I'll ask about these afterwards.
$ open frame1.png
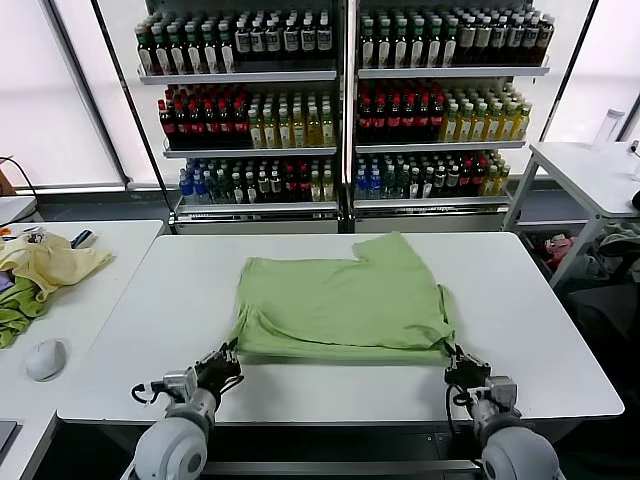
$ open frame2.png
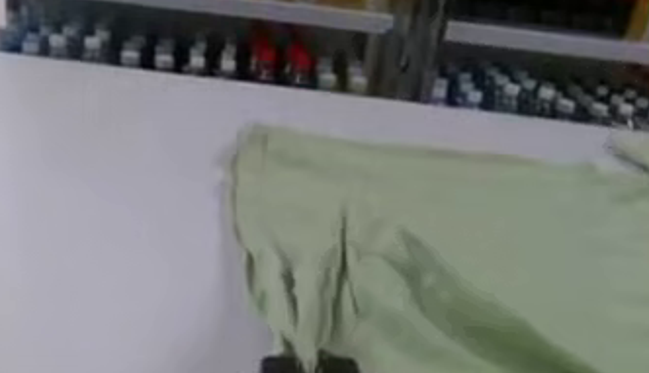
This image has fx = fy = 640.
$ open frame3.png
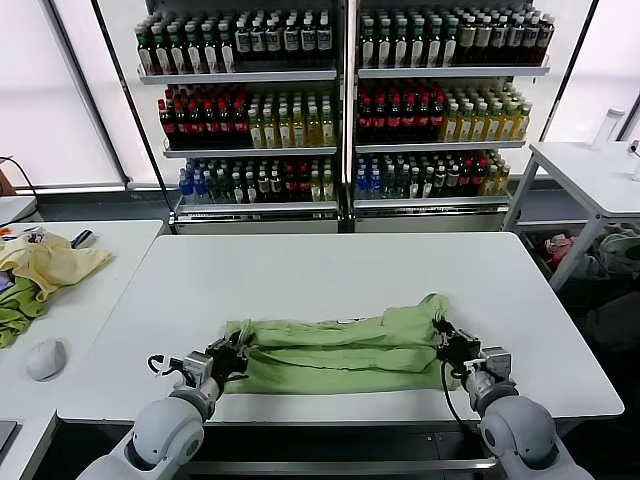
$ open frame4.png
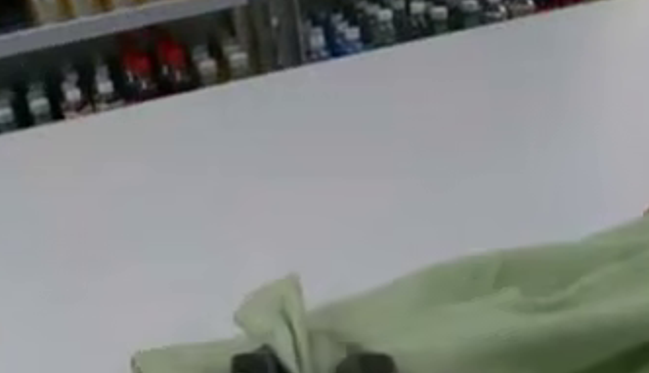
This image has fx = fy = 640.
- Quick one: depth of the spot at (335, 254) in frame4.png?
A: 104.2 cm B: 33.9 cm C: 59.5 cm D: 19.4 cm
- B: 33.9 cm
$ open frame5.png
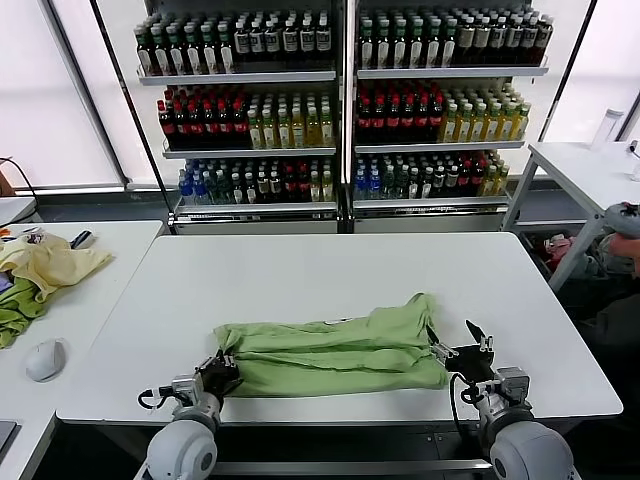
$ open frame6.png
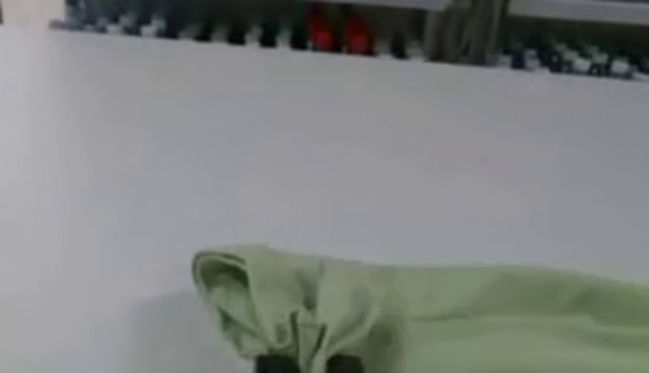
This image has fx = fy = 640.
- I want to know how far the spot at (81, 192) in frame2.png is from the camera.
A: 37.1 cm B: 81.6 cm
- A: 37.1 cm
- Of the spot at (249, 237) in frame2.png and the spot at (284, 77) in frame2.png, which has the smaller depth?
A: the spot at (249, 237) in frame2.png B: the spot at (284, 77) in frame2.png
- A: the spot at (249, 237) in frame2.png
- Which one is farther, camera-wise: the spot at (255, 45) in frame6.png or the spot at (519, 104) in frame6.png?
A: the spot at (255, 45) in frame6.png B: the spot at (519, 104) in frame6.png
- A: the spot at (255, 45) in frame6.png
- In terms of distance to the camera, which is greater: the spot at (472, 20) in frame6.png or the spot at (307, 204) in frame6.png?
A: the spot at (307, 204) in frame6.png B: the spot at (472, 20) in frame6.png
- B: the spot at (472, 20) in frame6.png
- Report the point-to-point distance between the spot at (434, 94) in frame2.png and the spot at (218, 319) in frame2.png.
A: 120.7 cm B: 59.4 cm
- A: 120.7 cm
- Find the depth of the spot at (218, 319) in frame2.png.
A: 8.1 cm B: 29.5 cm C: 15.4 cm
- B: 29.5 cm
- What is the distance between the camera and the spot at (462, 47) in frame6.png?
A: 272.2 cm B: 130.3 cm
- B: 130.3 cm
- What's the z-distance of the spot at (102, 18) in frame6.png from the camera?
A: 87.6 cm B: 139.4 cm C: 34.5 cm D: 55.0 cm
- B: 139.4 cm
